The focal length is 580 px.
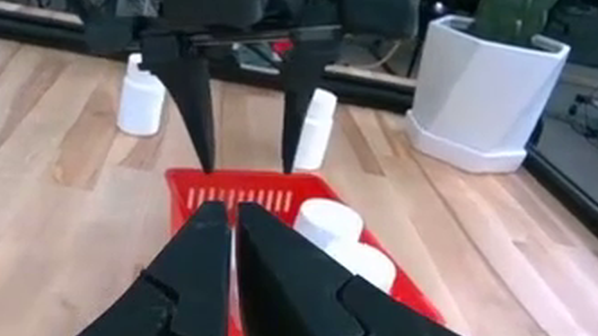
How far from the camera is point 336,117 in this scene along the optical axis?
2.338 ft

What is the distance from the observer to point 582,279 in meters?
0.512

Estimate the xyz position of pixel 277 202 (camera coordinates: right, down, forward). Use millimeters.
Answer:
(-16, 23, 404)

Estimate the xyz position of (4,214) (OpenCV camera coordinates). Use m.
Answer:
(-0.199, 0.033, 0.372)

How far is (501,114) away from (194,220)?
1.934 feet

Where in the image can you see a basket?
[237, 187]

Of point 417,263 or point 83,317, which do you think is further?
point 417,263

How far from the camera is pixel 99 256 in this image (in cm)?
36.5

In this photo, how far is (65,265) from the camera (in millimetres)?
347

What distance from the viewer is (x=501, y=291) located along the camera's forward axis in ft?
1.516

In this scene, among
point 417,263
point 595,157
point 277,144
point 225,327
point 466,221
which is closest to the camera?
point 225,327

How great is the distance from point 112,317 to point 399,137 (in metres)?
0.651

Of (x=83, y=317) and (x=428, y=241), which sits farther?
(x=428, y=241)

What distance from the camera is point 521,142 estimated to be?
677 mm

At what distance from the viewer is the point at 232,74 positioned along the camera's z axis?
741mm

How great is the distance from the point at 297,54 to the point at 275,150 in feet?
0.908

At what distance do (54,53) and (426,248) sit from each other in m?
0.487

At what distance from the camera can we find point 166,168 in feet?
1.623
